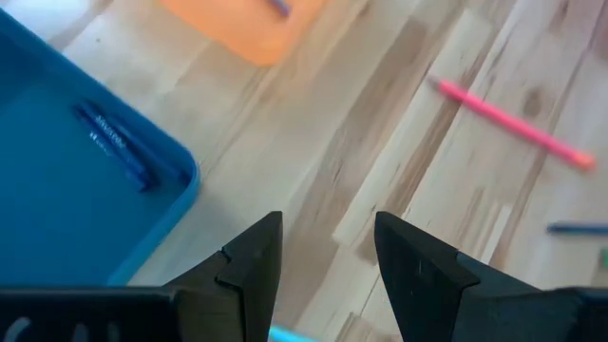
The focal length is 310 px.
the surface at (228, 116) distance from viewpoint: 259 millimetres
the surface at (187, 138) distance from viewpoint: 249 millimetres
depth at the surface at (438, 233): 266 millimetres
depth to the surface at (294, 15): 286 millimetres
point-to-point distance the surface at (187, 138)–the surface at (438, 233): 227 millimetres
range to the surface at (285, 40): 280 millimetres
